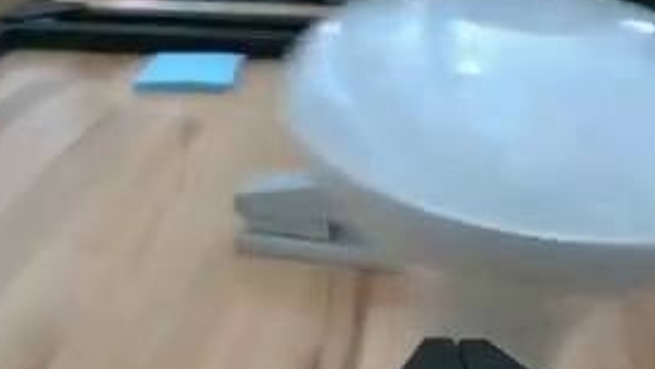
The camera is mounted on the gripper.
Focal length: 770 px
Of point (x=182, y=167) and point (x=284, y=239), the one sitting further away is point (x=182, y=167).
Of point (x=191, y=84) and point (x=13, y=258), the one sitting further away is point (x=191, y=84).
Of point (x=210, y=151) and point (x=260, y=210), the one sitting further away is point (x=210, y=151).
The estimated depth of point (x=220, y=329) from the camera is 0.330 metres.
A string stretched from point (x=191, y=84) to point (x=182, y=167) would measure 0.117 metres.
